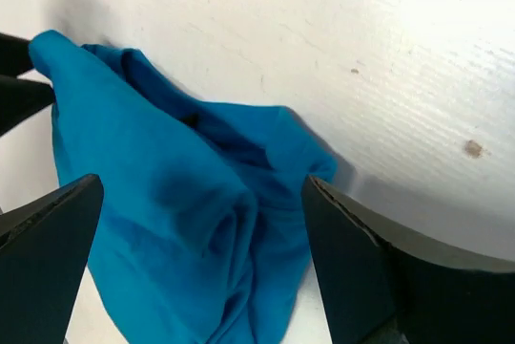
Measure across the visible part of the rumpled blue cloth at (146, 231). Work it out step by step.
Actual size ~ 16.4 cm
Edges: (118, 329), (186, 93)
Apparent size = sqrt((186 - 118)**2 + (329 - 93)**2) = 246 px
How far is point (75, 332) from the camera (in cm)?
47.0
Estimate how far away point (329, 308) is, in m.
0.12
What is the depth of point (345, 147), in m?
0.18
